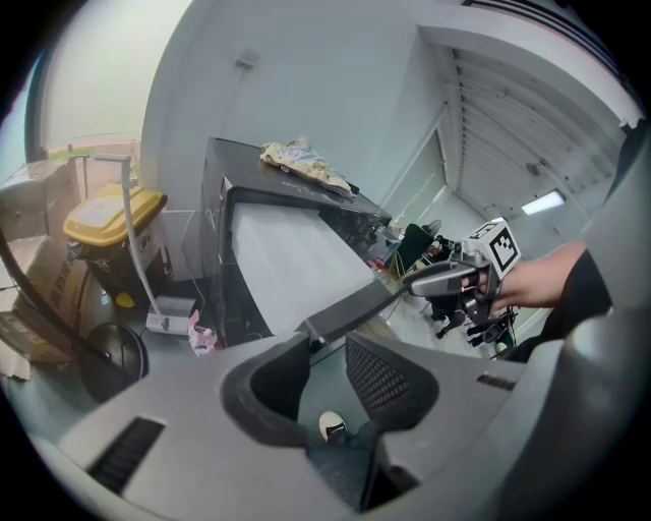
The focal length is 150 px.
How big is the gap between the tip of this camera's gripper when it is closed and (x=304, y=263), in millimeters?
85

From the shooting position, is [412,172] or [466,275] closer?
[466,275]

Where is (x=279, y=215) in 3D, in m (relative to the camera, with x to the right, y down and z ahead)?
(-0.072, -0.069, 0.223)

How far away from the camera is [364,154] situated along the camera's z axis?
1187 mm

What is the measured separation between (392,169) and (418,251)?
154.8cm

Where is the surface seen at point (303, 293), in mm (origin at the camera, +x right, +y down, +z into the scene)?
(-22, 32, 144)

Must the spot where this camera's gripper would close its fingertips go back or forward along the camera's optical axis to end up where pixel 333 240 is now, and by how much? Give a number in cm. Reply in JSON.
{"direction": "forward", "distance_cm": 12.9}

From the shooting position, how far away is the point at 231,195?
7.04 inches

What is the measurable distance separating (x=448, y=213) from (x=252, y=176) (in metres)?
5.98

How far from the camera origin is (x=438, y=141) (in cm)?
197.4

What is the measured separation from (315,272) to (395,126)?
1.73 m

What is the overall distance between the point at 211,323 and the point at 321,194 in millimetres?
898

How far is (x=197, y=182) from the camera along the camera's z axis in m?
0.61

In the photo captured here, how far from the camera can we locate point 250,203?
20.4cm

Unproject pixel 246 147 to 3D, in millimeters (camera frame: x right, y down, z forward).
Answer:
(-287, -408, 439)

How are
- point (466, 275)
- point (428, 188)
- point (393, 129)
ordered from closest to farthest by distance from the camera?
point (466, 275), point (393, 129), point (428, 188)

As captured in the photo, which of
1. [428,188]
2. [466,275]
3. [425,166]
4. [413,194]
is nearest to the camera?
[466,275]

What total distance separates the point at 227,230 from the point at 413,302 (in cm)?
296.6

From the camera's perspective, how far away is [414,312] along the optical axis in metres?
2.30

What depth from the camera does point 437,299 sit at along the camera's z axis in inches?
8.75

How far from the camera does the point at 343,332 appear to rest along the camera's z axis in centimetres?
10.9

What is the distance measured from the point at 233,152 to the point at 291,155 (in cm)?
15.7

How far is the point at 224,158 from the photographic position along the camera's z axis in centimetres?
24.5

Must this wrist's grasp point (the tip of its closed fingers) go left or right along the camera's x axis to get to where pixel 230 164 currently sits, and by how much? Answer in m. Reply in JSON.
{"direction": "left", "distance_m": 0.187}

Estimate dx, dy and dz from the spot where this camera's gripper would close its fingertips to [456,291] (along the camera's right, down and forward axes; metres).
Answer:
(0.185, -0.007, 0.076)

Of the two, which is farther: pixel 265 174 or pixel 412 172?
pixel 412 172

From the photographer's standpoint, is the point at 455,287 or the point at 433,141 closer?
the point at 455,287
